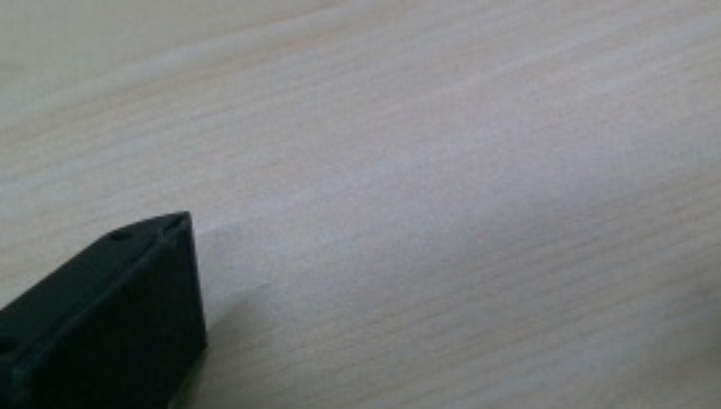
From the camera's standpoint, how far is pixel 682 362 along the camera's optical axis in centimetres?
9.9

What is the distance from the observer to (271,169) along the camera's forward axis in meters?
0.12

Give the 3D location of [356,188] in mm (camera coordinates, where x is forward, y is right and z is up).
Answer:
(121, 0, 3)

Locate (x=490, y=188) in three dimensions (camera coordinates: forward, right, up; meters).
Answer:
(0.118, 0.027, 0.003)

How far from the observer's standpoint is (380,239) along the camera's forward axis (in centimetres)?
11.6

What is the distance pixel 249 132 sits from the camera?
0.13 metres

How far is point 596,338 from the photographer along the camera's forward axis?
103 millimetres

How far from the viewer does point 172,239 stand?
3.30 inches

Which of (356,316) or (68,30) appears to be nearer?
(356,316)

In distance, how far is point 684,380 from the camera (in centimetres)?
9.8

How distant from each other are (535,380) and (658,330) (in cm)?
2.5

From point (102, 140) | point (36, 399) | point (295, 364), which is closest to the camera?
point (36, 399)

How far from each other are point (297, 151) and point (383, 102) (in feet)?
0.07

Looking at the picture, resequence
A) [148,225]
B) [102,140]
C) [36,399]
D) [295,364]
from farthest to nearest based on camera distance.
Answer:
[102,140], [295,364], [148,225], [36,399]

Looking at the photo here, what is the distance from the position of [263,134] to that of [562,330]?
0.07 m

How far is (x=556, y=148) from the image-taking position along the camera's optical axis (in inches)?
4.72

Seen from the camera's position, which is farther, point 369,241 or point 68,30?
point 68,30

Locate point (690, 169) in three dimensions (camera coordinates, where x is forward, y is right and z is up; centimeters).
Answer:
(11.4, 6.9, 0.7)

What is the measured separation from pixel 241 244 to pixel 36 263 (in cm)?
4.0

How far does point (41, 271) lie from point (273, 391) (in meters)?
0.05

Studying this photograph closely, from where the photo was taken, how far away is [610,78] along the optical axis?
4.95 inches
